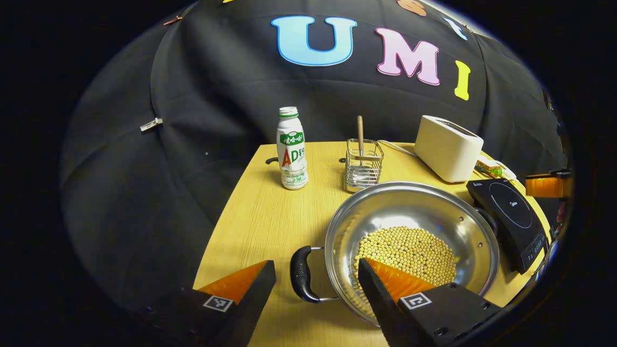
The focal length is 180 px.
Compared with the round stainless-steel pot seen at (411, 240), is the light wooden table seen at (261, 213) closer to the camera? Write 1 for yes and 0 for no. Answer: 0
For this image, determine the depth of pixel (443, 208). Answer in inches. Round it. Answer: 9 inches
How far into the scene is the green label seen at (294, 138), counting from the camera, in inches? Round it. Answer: 13 inches
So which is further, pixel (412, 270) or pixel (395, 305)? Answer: pixel (412, 270)
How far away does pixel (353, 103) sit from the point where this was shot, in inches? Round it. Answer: 26 inches
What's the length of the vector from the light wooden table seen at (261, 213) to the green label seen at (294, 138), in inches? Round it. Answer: 7 inches
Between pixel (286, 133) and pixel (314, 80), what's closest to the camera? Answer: pixel (286, 133)
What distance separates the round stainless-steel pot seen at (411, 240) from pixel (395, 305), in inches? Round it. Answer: 8 inches
